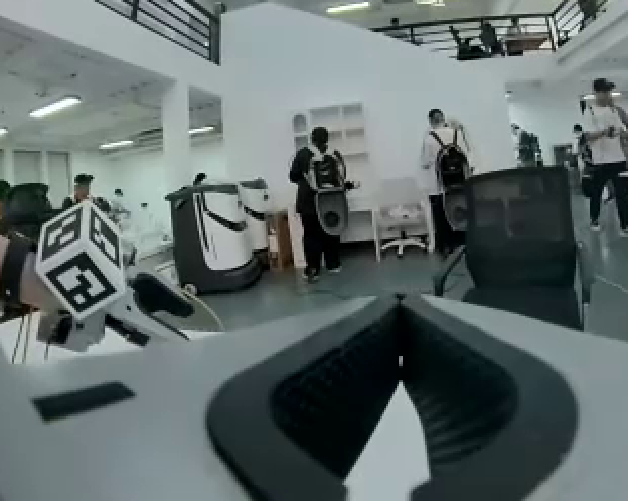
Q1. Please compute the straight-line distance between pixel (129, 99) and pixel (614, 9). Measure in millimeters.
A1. 6947 mm

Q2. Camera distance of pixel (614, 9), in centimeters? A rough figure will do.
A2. 170 cm

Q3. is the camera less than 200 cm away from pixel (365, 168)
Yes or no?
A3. no

